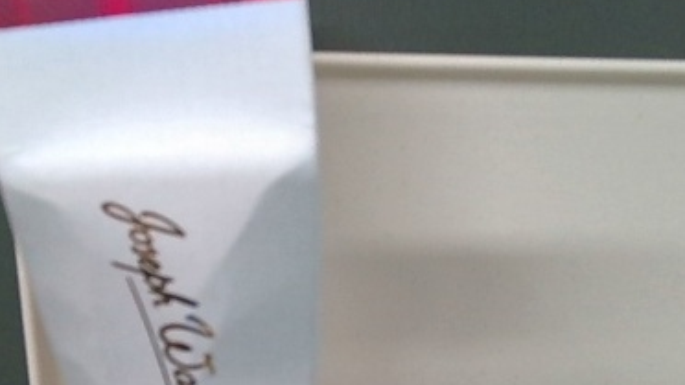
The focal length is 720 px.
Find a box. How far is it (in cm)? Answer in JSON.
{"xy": [153, 198], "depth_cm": 8.2}
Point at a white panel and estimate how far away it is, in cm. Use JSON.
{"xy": [593, 326], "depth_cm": 22.5}
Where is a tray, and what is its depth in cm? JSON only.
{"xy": [575, 384], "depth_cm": 23.1}
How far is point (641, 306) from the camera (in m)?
0.224
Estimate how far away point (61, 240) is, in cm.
8.4
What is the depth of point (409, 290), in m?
0.219
